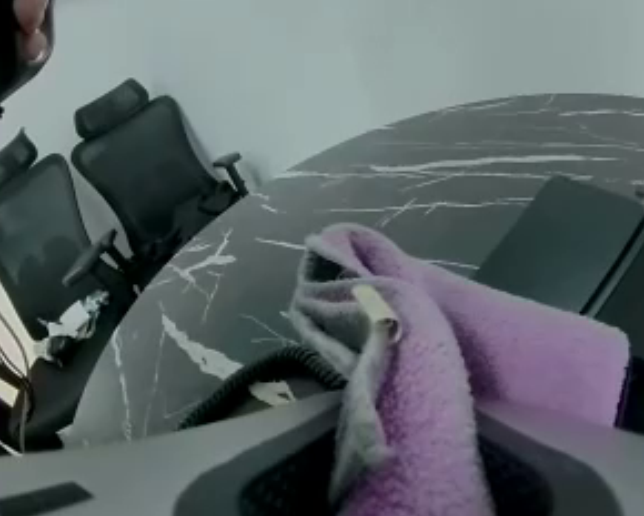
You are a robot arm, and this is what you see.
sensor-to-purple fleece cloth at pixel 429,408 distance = 0.077 m
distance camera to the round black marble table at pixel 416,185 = 0.364 m
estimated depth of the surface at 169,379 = 0.285 m
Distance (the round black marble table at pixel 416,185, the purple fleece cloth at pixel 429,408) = 0.321 m
